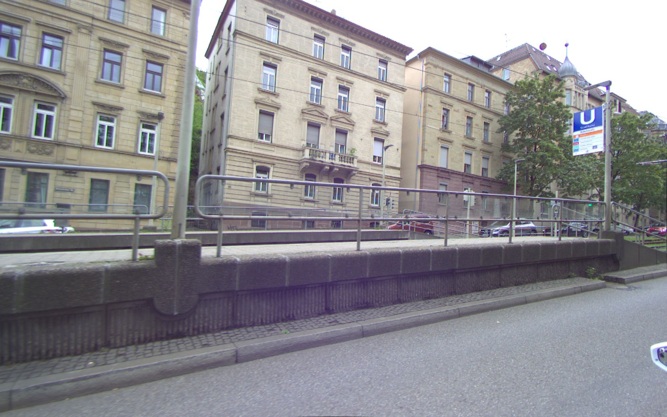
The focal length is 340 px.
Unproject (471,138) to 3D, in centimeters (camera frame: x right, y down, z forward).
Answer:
(1357, -700, 3432)

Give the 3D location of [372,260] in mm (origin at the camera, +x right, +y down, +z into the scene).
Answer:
(512, 656, 4773)

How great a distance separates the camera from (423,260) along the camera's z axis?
207 inches

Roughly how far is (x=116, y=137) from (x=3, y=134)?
15.1ft

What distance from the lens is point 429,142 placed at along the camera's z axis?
31.4 metres

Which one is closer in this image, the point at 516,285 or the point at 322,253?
the point at 322,253

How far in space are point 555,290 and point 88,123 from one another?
22.1 meters

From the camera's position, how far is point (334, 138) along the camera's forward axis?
26.5 m

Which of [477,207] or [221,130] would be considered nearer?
[221,130]

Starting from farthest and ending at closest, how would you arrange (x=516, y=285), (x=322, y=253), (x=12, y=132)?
(x=12, y=132), (x=516, y=285), (x=322, y=253)

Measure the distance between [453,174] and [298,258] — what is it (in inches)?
1236

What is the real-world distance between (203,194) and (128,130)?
966cm

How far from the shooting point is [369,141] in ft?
91.5

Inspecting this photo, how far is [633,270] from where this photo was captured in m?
8.45

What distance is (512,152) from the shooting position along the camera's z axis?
108 feet

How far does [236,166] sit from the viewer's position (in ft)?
73.6

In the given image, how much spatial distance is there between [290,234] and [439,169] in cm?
2282

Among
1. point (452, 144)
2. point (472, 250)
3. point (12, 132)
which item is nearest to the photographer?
point (472, 250)

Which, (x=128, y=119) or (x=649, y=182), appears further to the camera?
(x=649, y=182)

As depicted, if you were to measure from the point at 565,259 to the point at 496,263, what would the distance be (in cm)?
243

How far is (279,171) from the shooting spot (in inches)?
943

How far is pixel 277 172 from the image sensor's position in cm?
2384

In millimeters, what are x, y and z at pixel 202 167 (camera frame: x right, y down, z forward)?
(-11663, -3630, 29783)
